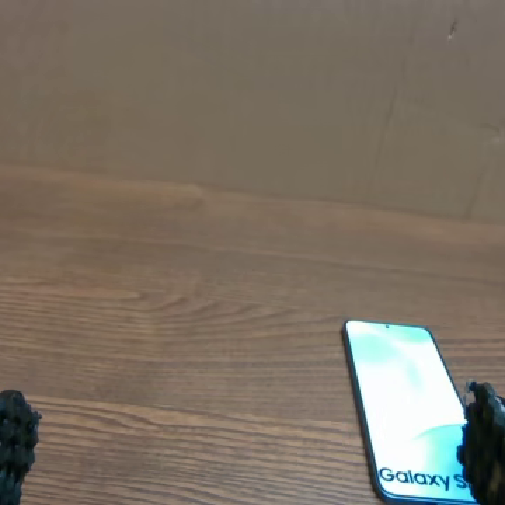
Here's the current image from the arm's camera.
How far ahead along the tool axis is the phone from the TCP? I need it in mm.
174

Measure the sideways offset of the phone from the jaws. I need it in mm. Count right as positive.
109

